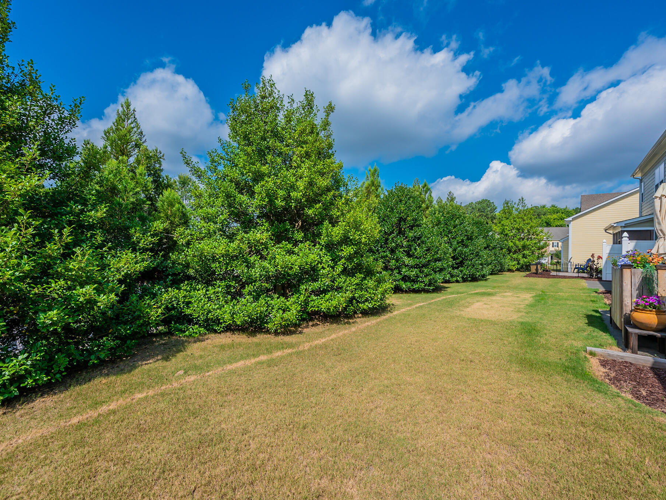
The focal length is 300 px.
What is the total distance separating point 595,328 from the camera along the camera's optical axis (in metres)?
7.09

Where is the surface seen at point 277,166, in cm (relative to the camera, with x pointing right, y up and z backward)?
(-154, 228, -805)

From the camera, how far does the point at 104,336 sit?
18.0 feet

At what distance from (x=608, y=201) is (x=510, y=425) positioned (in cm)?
2604

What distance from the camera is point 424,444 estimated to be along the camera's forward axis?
3.03m

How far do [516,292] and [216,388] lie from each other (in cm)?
1381

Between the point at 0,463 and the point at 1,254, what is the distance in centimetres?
229

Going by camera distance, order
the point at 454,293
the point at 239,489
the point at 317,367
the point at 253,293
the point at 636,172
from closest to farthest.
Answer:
the point at 239,489, the point at 317,367, the point at 253,293, the point at 454,293, the point at 636,172

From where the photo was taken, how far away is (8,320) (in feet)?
13.9

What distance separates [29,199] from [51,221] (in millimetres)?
481

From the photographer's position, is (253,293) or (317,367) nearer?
(317,367)

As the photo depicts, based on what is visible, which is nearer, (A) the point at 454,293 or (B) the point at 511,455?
(B) the point at 511,455

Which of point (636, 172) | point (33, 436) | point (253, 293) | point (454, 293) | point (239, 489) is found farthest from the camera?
point (636, 172)

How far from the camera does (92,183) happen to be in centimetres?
593

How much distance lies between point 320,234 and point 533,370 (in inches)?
222

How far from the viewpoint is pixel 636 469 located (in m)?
2.64

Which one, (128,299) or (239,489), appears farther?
(128,299)

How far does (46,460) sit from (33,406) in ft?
5.27

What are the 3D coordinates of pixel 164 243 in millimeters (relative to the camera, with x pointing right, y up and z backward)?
(-4799, 192, -8376)

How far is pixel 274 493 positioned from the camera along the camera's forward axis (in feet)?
8.04

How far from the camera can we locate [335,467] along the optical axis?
273cm

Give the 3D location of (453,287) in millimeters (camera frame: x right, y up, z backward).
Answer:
(6485, -2009, -16072)

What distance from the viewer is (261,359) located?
18.3 ft
